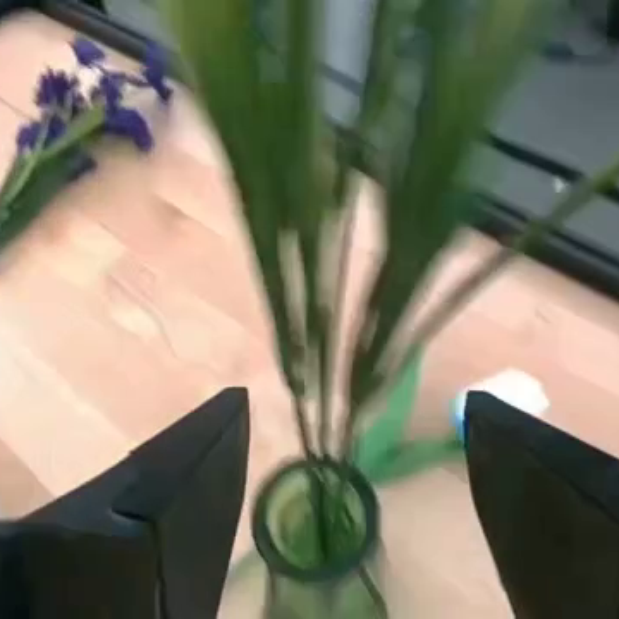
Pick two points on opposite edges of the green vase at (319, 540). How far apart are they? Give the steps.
True size ≈ 3.4 cm
Opposite edges: (257, 545), (379, 536)
Size in pixels = √((379 - 257)² + (545 - 536)²) = 122 px
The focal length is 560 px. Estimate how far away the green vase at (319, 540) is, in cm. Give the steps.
Depth = focal length · true size / size in pixels = 560 · 3.4 / 122 = 15.6 cm
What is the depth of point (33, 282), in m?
0.38
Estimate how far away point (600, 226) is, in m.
1.48
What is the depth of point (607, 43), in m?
1.94
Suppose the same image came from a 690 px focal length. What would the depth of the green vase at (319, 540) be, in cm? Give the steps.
Depth = focal length · true size / size in pixels = 690 · 3.4 / 122 = 19.2 cm
